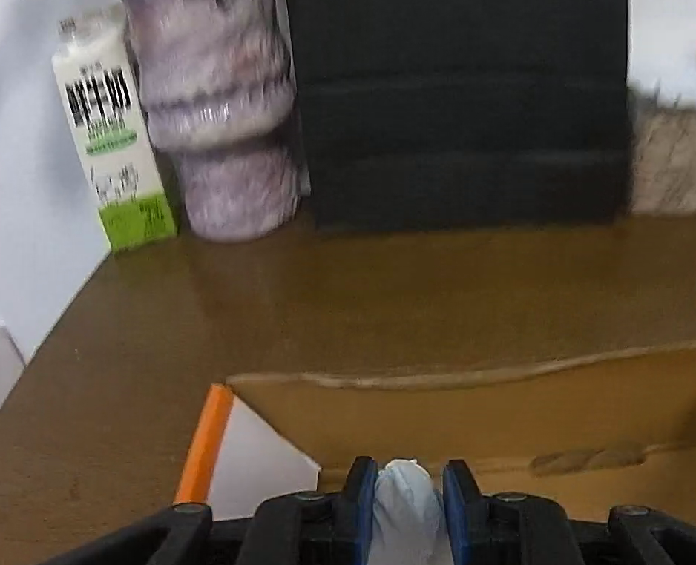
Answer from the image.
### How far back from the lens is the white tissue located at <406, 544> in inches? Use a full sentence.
The white tissue located at <406, 544> has a depth from the camera of 4.8 inches.

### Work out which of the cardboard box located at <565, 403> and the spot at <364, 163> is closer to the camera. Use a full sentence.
Of the spot at <364, 163> and the cardboard box located at <565, 403>, the one nearer the lens is the cardboard box located at <565, 403>.

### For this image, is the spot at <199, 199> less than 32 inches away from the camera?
yes

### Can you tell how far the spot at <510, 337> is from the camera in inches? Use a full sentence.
The spot at <510, 337> has a depth from the camera of 13.0 inches.

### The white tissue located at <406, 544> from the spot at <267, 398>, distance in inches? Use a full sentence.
The estimated distance from the spot at <267, 398> to the white tissue located at <406, 544> is 4.7 inches.

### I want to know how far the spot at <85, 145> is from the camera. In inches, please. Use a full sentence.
Looking through the camera, the spot at <85, 145> is about 18.0 inches away.

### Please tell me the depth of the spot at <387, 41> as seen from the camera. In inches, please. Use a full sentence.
From the look of it, the spot at <387, 41> is 15.0 inches from the camera.

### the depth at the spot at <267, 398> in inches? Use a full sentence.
The distance between the lens and the spot at <267, 398> is 9.1 inches.

